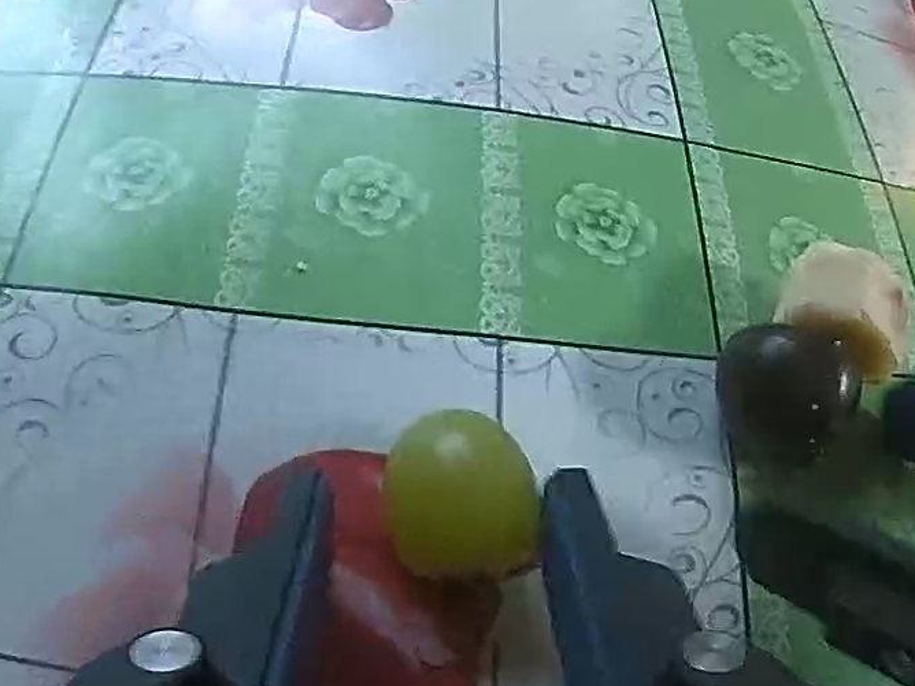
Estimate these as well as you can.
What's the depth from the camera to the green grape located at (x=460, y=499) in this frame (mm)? I'd estimate 113 mm.
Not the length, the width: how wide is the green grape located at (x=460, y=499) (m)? Roughly 0.022 m.
